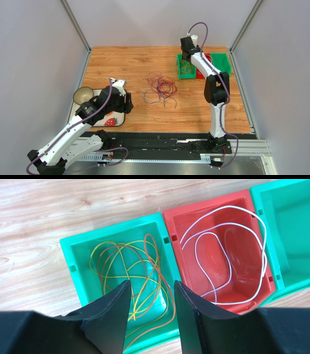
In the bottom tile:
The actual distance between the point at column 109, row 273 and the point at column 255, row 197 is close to 23.1 centimeters.
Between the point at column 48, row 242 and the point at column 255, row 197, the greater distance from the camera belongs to the point at column 48, row 242.
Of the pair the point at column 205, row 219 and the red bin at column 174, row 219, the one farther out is the point at column 205, row 219.
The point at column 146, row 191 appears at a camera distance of 26.2 centimeters.
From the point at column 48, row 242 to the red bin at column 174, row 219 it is 19.7 centimeters.
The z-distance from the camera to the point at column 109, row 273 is 24.9 centimeters.
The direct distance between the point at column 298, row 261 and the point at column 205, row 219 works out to 18.5 centimeters.
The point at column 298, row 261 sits 27.7 centimeters from the camera.
